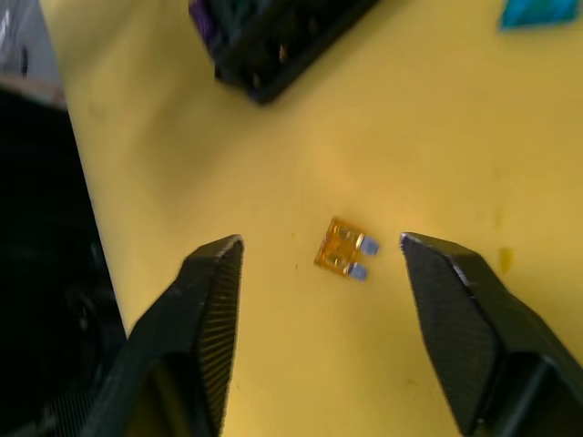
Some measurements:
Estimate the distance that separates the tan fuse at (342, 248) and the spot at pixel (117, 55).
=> Approximately 0.216m.
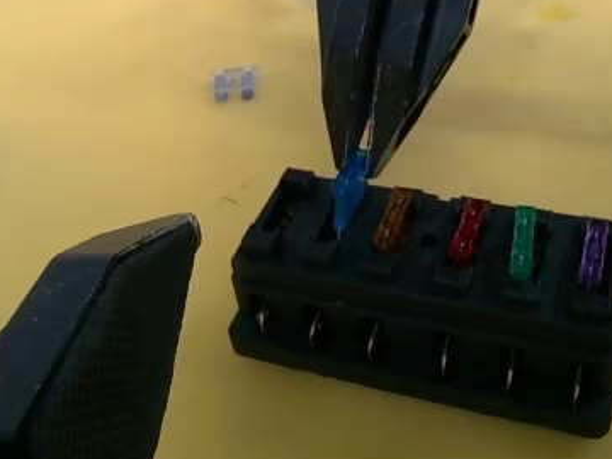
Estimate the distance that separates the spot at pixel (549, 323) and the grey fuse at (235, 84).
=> Approximately 0.167m.
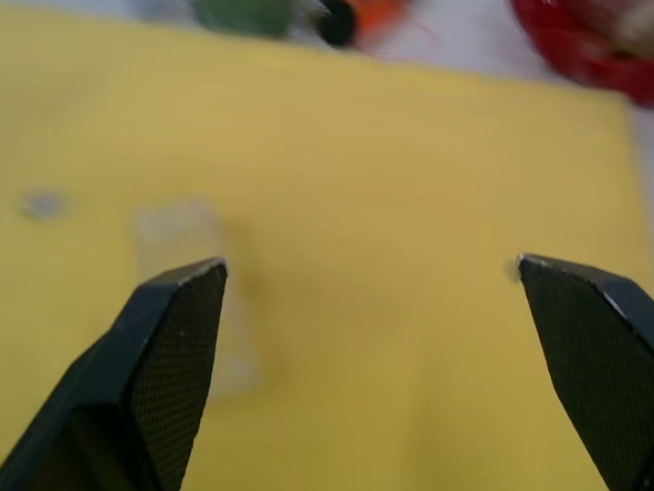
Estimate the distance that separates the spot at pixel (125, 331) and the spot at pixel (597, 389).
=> Approximately 0.076m.
